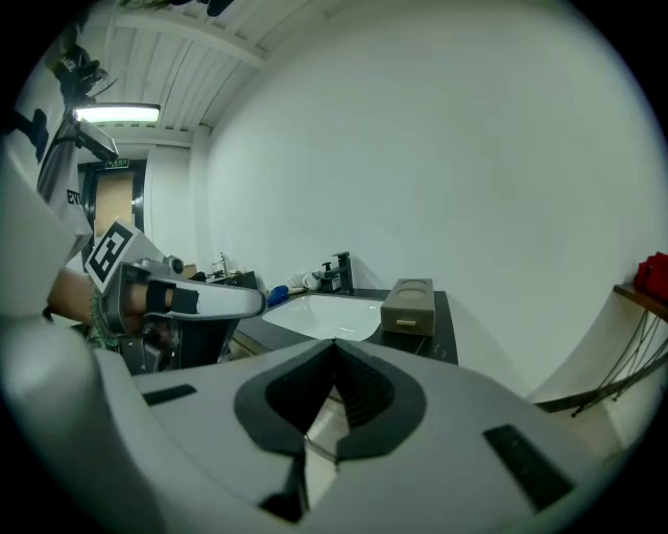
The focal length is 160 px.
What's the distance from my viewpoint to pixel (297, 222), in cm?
Looks like 84.7 cm.
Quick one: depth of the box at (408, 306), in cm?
33.0 cm.
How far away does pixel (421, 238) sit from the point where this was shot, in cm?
I'd say 55.2 cm.
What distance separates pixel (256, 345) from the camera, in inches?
Its depth is about 16.0 in.
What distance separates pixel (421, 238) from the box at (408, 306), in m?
Around 0.336 m.
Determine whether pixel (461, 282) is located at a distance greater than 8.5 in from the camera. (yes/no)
yes
